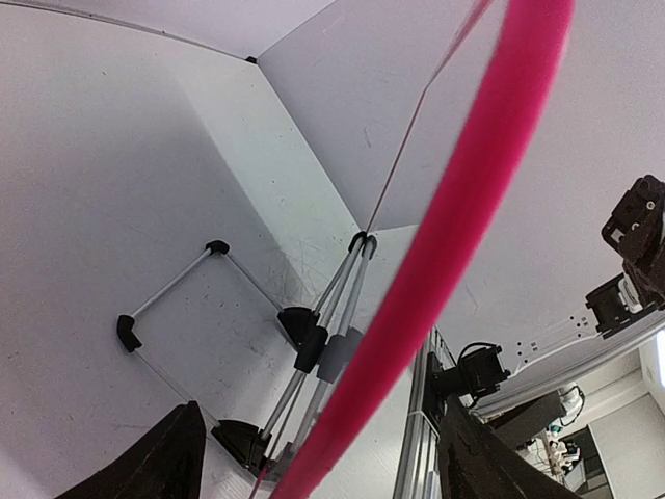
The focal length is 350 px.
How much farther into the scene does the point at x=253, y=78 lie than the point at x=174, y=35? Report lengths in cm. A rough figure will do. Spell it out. sixteen centimetres
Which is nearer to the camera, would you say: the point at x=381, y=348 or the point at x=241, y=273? the point at x=381, y=348
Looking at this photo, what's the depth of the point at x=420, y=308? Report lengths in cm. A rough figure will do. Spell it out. nine centimetres
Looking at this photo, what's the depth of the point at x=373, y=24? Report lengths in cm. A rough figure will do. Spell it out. sixty-five centimetres
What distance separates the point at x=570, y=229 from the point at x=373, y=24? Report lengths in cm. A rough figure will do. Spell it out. sixty-one centimetres
